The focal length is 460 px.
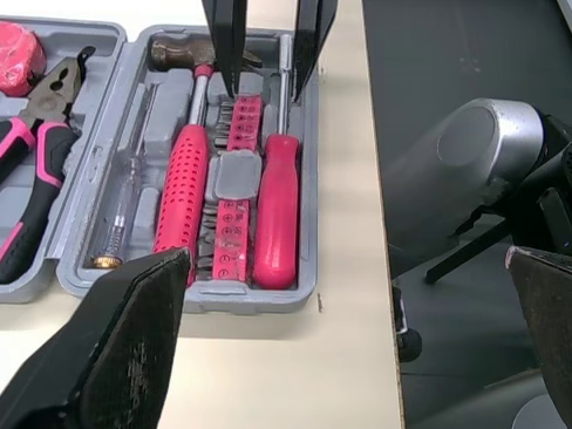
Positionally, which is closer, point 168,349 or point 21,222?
point 168,349

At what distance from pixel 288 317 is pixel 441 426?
0.564 feet

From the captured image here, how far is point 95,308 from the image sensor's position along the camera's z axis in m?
0.07

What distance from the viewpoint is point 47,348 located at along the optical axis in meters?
0.06

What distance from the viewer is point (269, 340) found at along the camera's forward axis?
8.62 inches

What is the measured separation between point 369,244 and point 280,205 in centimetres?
5.4

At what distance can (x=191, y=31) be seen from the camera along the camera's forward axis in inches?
12.29

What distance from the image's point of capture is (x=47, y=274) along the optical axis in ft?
0.75

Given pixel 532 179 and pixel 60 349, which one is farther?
pixel 532 179

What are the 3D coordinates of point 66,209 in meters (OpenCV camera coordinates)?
(-0.110, -0.003, 0.238)

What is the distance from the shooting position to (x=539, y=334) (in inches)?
3.42

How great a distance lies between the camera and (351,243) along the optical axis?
0.25 metres

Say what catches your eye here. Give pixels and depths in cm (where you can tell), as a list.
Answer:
- bit strip (232, 233): 23.2 cm
- clear tester screwdriver (128, 205)
- red screwdriver (277, 210): 23.4 cm
- hammer (182, 176): 24.7 cm

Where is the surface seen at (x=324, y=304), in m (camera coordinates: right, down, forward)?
(0.019, 0.045, 0.230)

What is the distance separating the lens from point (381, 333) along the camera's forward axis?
222 millimetres

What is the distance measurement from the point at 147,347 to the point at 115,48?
277 millimetres

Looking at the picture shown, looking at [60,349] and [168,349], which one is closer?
[60,349]

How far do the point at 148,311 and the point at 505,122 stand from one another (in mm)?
342
